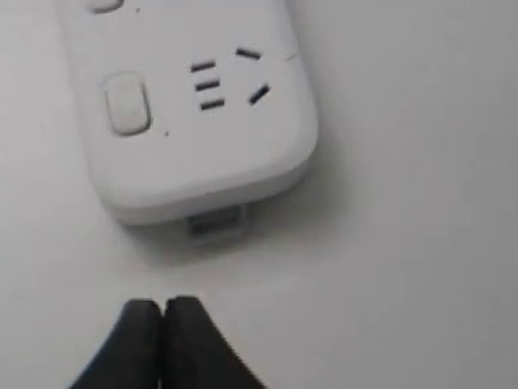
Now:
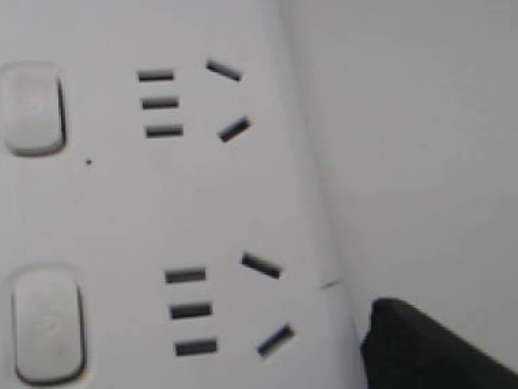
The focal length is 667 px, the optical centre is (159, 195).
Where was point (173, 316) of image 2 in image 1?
[197, 89]
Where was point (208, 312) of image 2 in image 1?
[218, 84]
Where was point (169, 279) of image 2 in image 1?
[193, 70]
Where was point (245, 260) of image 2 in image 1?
[238, 52]
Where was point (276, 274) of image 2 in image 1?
[258, 57]
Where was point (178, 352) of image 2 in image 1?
[202, 108]
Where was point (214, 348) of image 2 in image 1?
[222, 103]
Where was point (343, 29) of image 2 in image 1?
out of view
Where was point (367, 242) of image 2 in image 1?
[338, 40]
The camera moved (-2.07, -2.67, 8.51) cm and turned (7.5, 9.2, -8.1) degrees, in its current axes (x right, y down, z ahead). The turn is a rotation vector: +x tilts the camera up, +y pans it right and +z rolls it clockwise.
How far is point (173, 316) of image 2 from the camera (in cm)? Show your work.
Match in image 1: (197, 89)
Lens distortion: small
Without the rotation = (197, 89) rotated by (-7.5, -9.2, 8.1) degrees = (98, 176)
Shift in y = 176 - 316 = -140 px
Pixels from centre = 176 - 195 = -19 px
Depth = (focal length * move down - pixels from centre * move ahead) / shift = (667 * (-2.67) - (-19) * 8.51) / (-140) = (-1780.89 - (-161.69)) / (-140) = -1619.2 / (-140) = 11.6 cm
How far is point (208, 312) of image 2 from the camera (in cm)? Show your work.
Match in image 1: (218, 84)
Lens distortion: small
Without the rotation = (218, 84) rotated by (-7.5, -9.2, 8.1) degrees = (120, 174)
Shift in y = 174 - 312 = -138 px
Pixels from centre = 174 - 195 = -21 px
Depth = (focal length * move down - pixels from centre * move ahead) / shift = (667 * (-2.67) - (-21) * 8.51) / (-138) = (-1780.89 - (-178.71)) / (-138) = -1602.18 / (-138) = 11.6 cm
